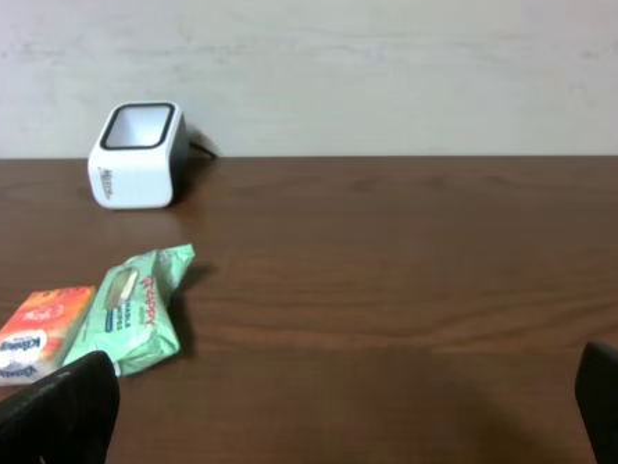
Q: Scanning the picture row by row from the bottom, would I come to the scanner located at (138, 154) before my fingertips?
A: no
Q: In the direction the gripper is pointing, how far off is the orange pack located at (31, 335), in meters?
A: 0.162
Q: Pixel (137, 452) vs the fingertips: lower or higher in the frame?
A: lower
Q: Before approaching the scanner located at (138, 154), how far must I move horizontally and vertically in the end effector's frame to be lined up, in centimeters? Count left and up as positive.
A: 21.1, -5.5
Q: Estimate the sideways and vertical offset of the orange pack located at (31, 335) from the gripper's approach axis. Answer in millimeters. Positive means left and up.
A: 202, -115
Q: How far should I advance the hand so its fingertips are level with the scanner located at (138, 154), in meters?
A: 0.381
